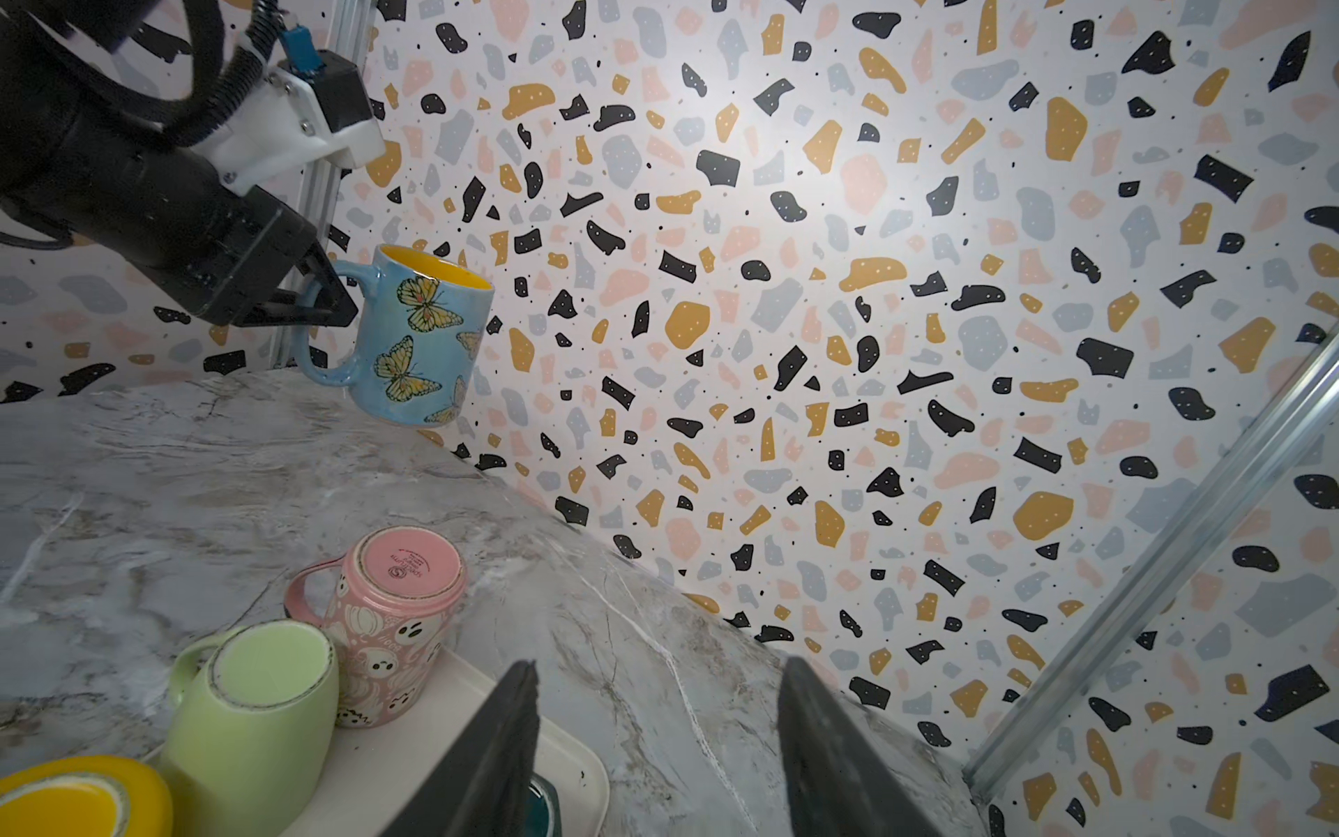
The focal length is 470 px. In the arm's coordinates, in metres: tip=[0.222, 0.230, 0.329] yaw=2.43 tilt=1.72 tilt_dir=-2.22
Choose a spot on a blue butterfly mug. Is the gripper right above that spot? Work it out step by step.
Blue butterfly mug: pixel (406, 370)
Where the gripper would land: below the image
Offset right in the image ~ -0.168 m
Offset up in the image ~ 0.264 m
Image right, in the arm's axes = (cos(yaw), sin(yaw)) = (cos(2.43), sin(2.43)) = (-0.757, 0.653)
Image up, in the arm's axes = (-sin(yaw), cos(yaw)) = (-0.653, -0.757)
Move = offset right * image right + offset up * image up = -0.168 * (-0.757, 0.653) + 0.264 * (-0.653, -0.757) = (-0.045, -0.310) m
Goal = tip + move = (0.222, 0.230) + (-0.045, -0.310) = (0.177, -0.080) m
Length of the move = sqrt((-0.045)**2 + (-0.310)**2) = 0.313 m
Lined up (within 0.02 m)? 0.313 >= 0.02, so no
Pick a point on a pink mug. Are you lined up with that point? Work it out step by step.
Pink mug: pixel (402, 570)
Where the gripper would land: below the image
Offset right in the image ~ -0.124 m
Offset up in the image ~ 0.231 m
Image right, in the arm's axes = (cos(yaw), sin(yaw)) = (cos(2.43), sin(2.43)) = (-0.757, 0.653)
Image up, in the arm's axes = (-sin(yaw), cos(yaw)) = (-0.653, -0.757)
Move = offset right * image right + offset up * image up = -0.124 * (-0.757, 0.653) + 0.231 * (-0.653, -0.757) = (-0.057, -0.256) m
Goal = tip + move = (0.222, 0.230) + (-0.057, -0.256) = (0.165, -0.026) m
Length of the move = sqrt((-0.057)**2 + (-0.256)**2) = 0.262 m
Lined up (within 0.02 m)? 0.262 >= 0.02, so no
